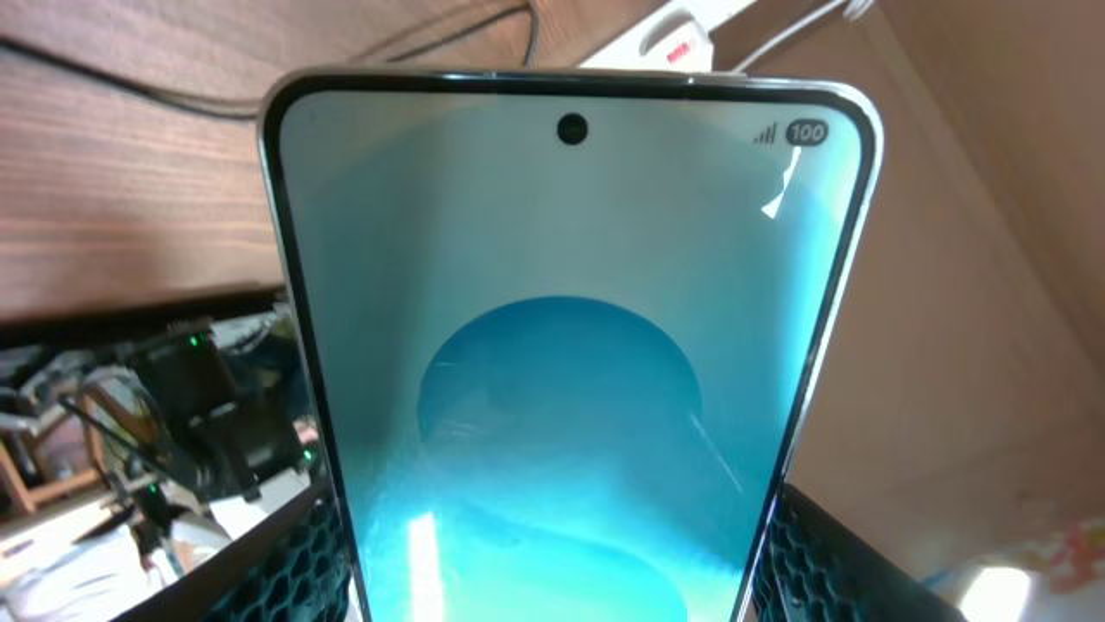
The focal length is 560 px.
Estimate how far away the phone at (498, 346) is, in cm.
7.7
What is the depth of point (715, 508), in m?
0.091
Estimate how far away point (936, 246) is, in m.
0.777
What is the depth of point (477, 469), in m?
0.089
